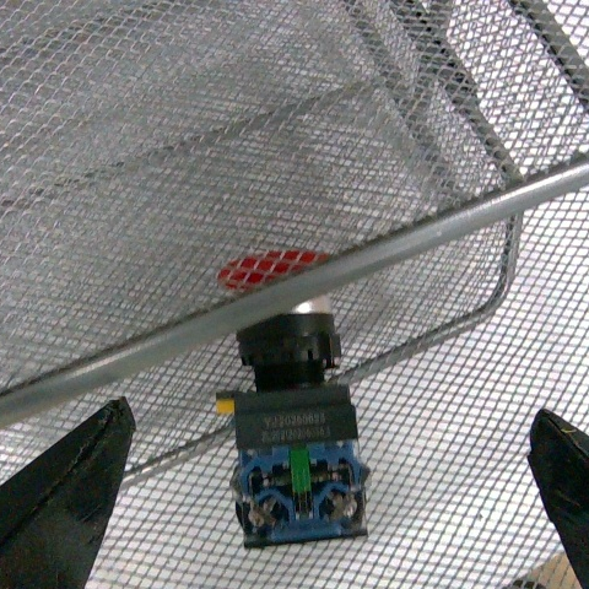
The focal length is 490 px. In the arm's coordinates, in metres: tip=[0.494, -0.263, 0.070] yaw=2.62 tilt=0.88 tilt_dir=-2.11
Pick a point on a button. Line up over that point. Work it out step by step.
Button: at (298, 460)
Going straight down, the gripper lands at: (308, 422)
Offset right in the image ≈ -0.003 m
Offset up in the image ≈ -0.010 m
Image right, in the arm's axes = (cos(yaw), sin(yaw)) = (cos(2.62), sin(2.62)) = (-0.867, 0.498)
Image up, in the arm's axes = (-sin(yaw), cos(yaw)) = (-0.498, -0.867)
Move = offset right × image right + offset up × image up = -0.003 × (-0.867, 0.498) + (-0.010) × (-0.498, -0.867) = (0.008, 0.007) m
Target = tip + move = (0.494, -0.263) + (0.008, 0.007) = (0.502, -0.256) m
Length of the move = √(0.008² + 0.007²) = 0.011 m
Lined up already (within 0.02 m)? 0.011 < 0.02, so yes
